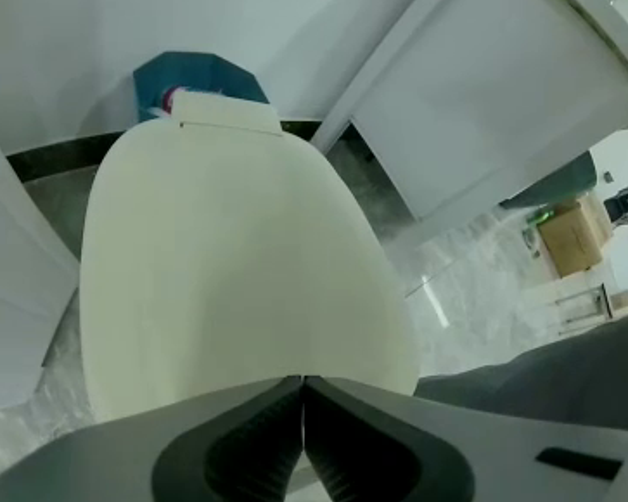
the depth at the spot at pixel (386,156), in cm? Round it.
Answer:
~66 centimetres
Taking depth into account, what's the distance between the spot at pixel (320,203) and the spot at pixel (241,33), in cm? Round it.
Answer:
~44 centimetres
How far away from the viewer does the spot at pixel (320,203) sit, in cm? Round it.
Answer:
~21 centimetres
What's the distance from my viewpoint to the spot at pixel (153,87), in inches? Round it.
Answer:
~15 inches
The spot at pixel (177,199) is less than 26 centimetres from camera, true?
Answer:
Yes
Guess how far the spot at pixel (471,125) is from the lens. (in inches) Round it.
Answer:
~19 inches
